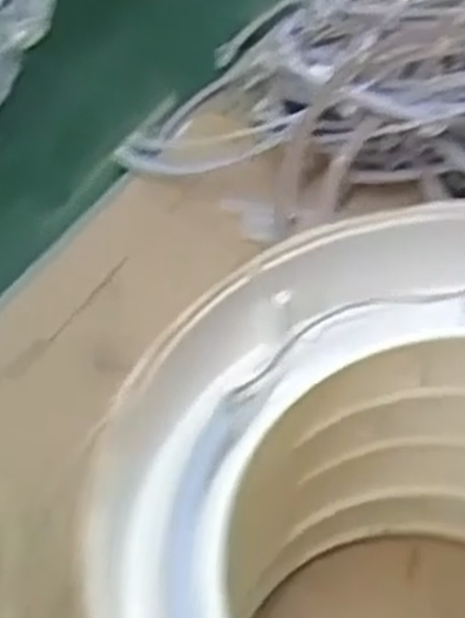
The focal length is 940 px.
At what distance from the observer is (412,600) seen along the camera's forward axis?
1.217 feet

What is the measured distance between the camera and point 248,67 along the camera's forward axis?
1.919 ft

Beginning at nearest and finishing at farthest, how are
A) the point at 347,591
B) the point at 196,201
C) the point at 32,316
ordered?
the point at 347,591 < the point at 32,316 < the point at 196,201

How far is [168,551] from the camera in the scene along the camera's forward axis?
0.787 ft

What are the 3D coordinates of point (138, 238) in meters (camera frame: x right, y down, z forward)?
(-0.051, -0.038, 0.504)

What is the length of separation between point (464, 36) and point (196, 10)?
0.292 m

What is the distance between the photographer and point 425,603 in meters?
0.371

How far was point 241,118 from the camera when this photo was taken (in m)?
0.574

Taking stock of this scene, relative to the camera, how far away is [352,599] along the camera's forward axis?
37.0 centimetres

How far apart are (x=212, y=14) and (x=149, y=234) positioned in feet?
1.008

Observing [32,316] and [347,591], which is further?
[32,316]

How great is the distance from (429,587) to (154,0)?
1.731 ft

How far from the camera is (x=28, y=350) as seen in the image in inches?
17.67

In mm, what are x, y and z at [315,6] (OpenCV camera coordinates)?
(55, -204, 639)

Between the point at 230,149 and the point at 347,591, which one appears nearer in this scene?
the point at 347,591

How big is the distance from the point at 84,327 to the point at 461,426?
20.5 centimetres

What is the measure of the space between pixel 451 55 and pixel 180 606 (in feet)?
1.203

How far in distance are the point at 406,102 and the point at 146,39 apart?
0.319 metres

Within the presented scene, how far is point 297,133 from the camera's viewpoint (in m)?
0.505

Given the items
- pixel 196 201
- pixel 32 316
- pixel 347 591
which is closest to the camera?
pixel 347 591

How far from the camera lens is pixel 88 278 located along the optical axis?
0.486 metres

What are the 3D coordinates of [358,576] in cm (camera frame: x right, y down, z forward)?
(4.9, 10.6, 37.4)
